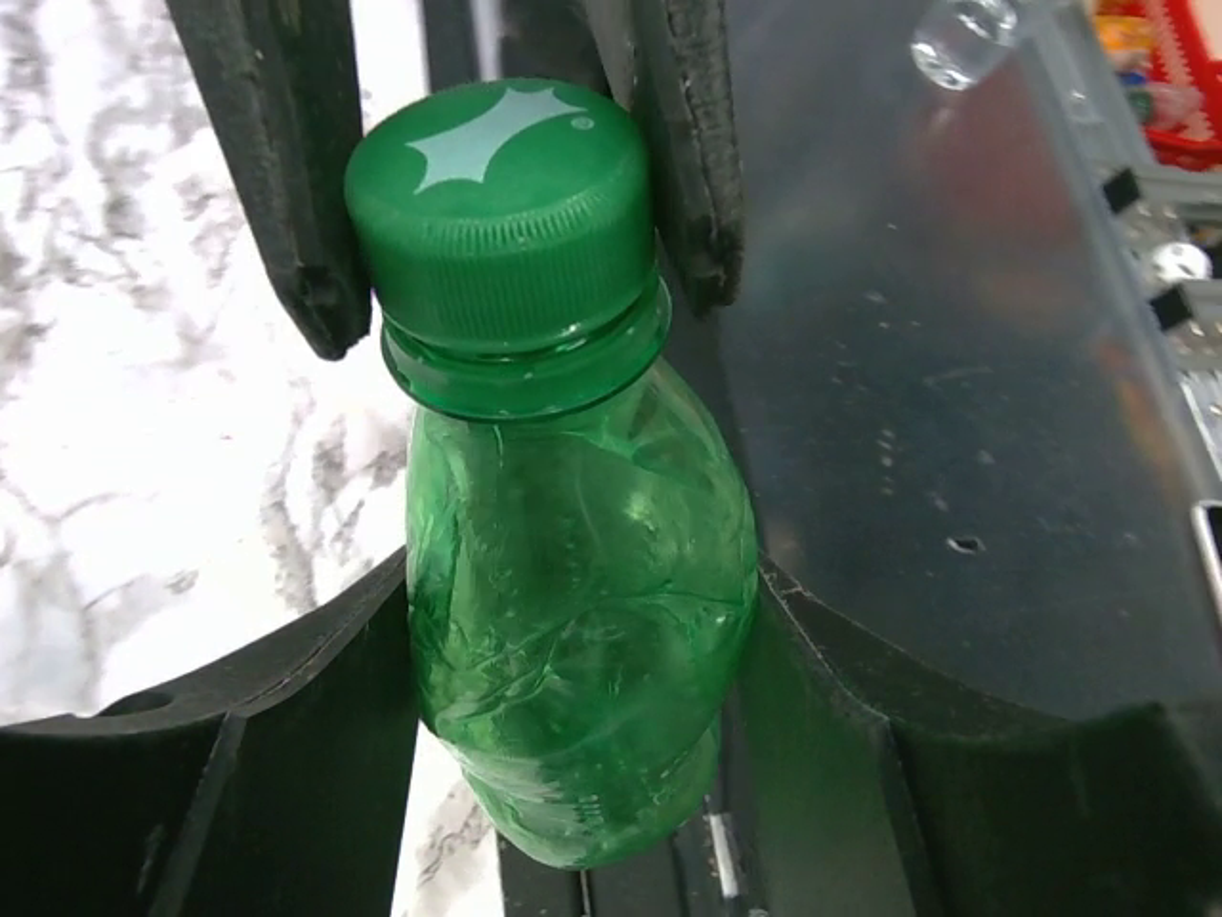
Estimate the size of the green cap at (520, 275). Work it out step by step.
Real span ≈ 3.3 cm
Edges: (474, 85), (554, 412)
Span in pixels = √((554 − 474)² + (412 − 85)²) = 337 px
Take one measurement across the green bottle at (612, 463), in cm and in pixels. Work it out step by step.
Real span ≈ 4.6 cm
Edges: (408, 493), (724, 447)
Span in pixels = √((724 − 408)² + (493 − 447)²) = 319 px
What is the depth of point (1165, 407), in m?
0.551
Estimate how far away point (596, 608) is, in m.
0.100
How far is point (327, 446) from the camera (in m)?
0.360
